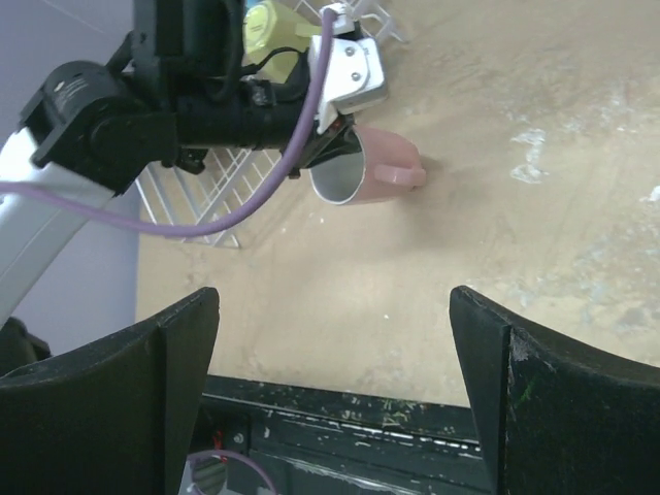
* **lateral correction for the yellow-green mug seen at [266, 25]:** Left.
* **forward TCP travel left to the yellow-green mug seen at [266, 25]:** 0.393 meters.
